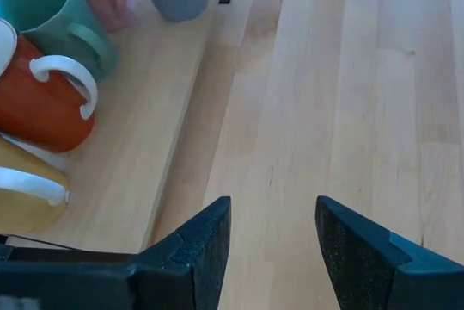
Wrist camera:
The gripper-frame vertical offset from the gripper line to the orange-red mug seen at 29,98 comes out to 2.1 cm up.
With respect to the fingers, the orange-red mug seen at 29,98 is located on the left.
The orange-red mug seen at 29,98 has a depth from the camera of 24.7 cm.
